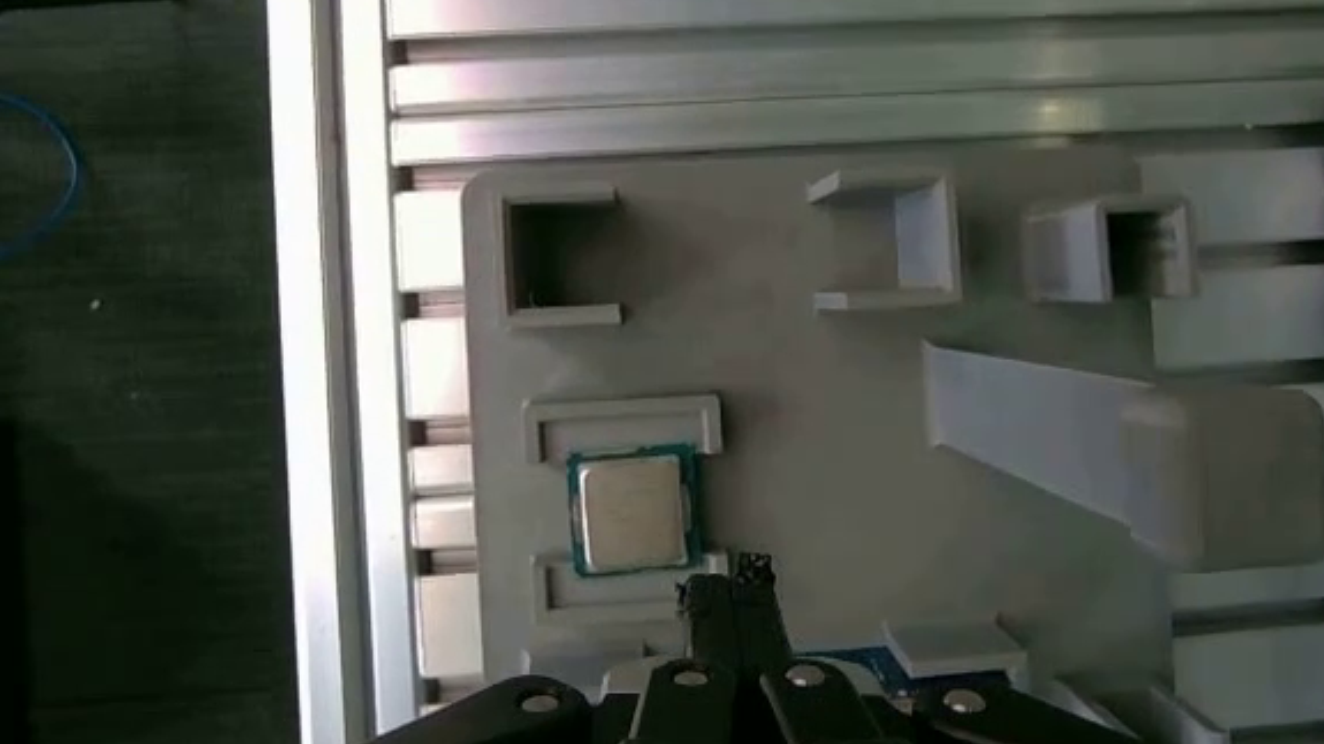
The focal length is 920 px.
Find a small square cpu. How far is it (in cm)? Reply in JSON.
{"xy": [634, 500], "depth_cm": 26.6}
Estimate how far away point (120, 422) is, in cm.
109.7
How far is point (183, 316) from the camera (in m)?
1.11
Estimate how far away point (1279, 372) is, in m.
0.30
